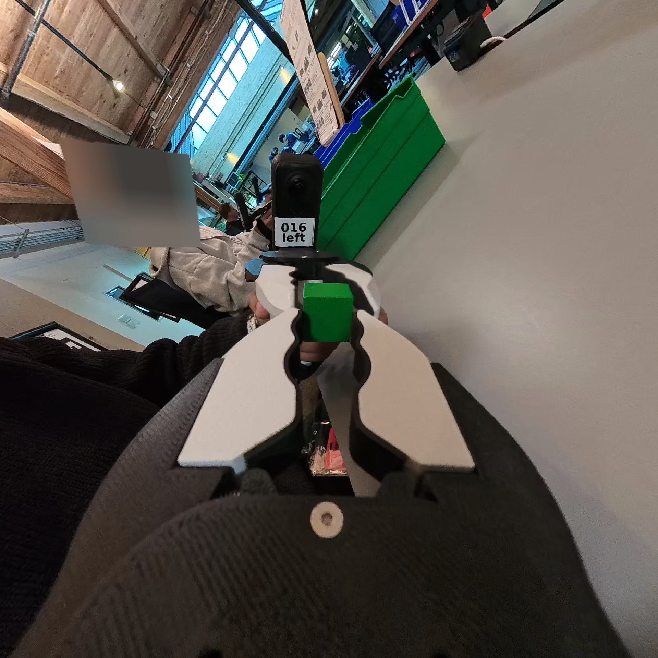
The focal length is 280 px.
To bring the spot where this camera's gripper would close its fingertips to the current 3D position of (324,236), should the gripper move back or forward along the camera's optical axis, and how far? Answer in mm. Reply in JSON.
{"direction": "forward", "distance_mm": 280}

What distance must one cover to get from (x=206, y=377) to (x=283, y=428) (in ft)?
0.11

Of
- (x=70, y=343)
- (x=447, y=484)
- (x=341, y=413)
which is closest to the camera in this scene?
(x=447, y=484)

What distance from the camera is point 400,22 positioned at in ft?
7.51

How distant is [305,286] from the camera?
149 millimetres

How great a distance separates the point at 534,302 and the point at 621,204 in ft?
0.25

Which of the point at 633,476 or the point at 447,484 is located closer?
the point at 447,484

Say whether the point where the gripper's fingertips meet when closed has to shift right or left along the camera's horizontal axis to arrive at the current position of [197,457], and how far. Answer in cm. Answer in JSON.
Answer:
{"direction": "left", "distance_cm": 3.0}

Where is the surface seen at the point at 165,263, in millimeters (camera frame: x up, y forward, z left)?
(231, 965, 571)

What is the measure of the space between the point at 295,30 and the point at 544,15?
101.6cm

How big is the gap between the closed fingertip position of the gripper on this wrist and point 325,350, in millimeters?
118

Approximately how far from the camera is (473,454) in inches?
2.61

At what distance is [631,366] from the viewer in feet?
0.41

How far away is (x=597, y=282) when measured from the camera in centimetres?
15.4

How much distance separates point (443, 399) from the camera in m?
0.08

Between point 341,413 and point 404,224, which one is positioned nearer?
point 341,413

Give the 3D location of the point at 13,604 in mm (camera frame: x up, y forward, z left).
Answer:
(-158, 159, 181)

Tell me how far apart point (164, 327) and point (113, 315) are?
2.267ft

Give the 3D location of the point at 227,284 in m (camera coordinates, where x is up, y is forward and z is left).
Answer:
(0.153, 0.956, 0.351)

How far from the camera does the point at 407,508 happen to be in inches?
2.06

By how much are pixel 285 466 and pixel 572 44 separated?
494mm

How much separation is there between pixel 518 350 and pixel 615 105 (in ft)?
0.70

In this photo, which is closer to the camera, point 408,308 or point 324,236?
point 408,308

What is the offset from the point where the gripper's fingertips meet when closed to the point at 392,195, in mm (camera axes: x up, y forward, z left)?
(200, 284, -100)

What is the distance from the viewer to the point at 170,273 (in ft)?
3.37

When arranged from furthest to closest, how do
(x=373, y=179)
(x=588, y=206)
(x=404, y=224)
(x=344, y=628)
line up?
(x=373, y=179) > (x=404, y=224) > (x=588, y=206) > (x=344, y=628)

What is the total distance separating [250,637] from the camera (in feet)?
0.12
